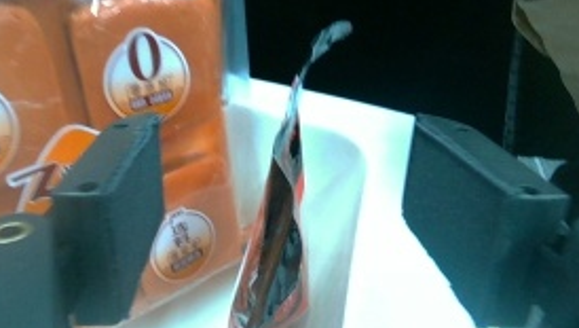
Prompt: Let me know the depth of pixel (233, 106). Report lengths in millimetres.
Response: About 229 millimetres

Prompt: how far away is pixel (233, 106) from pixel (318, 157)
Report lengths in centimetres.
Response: About 5.0 centimetres

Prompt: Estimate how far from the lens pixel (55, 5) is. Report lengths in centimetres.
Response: About 15.0 centimetres

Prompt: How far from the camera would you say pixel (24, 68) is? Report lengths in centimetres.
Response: About 14.8 centimetres

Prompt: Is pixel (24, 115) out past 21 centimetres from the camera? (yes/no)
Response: No

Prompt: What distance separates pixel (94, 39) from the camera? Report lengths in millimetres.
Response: About 160 millimetres

